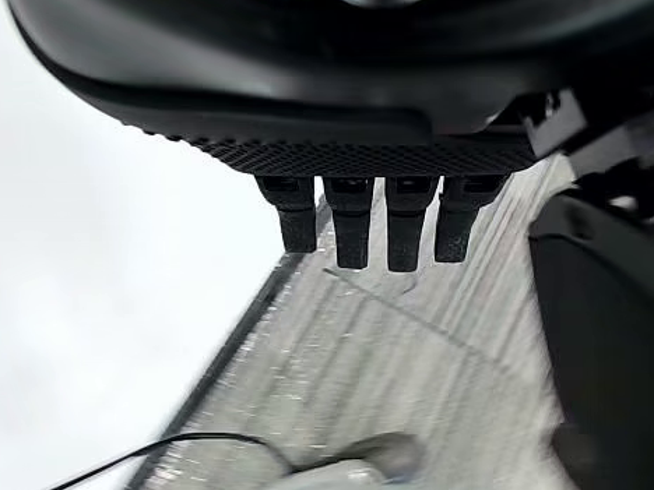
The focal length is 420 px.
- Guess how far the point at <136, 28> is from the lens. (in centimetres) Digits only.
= 5.2
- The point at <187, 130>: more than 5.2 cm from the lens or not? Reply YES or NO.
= YES.
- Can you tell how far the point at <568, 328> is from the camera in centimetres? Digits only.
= 7.3
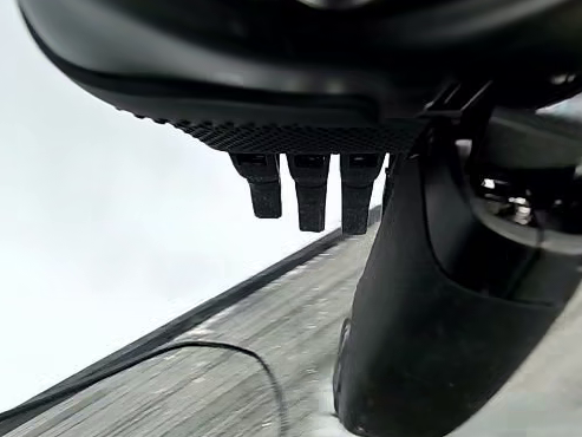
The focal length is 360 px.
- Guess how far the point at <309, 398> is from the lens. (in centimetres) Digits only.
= 51.2
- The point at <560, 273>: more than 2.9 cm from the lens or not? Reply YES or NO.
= YES.
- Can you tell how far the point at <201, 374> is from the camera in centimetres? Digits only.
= 53.5
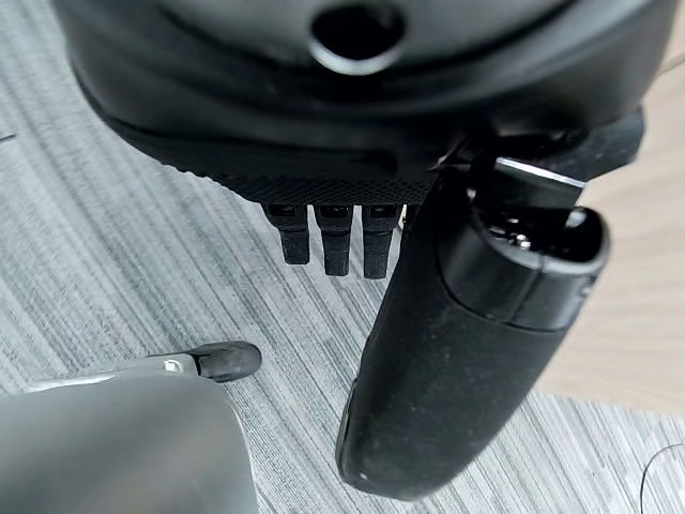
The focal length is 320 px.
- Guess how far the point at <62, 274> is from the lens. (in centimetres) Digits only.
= 45.0
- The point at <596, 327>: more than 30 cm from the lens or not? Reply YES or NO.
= YES.
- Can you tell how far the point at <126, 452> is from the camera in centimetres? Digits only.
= 17.1
